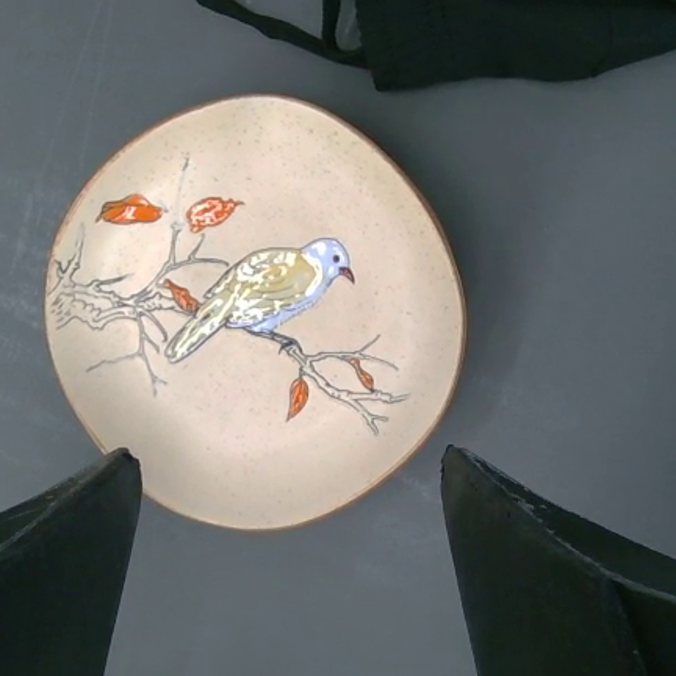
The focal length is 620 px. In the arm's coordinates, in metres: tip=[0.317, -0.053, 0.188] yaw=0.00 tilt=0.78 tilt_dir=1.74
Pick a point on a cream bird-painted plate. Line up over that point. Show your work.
Cream bird-painted plate: pixel (258, 313)
Spot straight below the gripper: (342, 388)
Offset right in the image: about -0.042 m
Offset up in the image: about 0.036 m
Image right, in the arm's axes = (cos(yaw), sin(yaw)) = (cos(0.00), sin(0.00)) = (1.000, 0.000)
Image up, in the arm's axes = (-sin(yaw), cos(yaw)) = (0.000, 1.000)
Move = offset right * image right + offset up * image up = -0.042 * (1.000, 0.000) + 0.036 * (0.000, 1.000) = (-0.042, 0.036) m
Target = tip + move = (0.317, -0.053) + (-0.042, 0.036) = (0.275, -0.017) m
Length of the move = sqrt((-0.042)^2 + 0.036^2) = 0.055 m
Lined up already (within 0.02 m)? 0.055 >= 0.02, so no
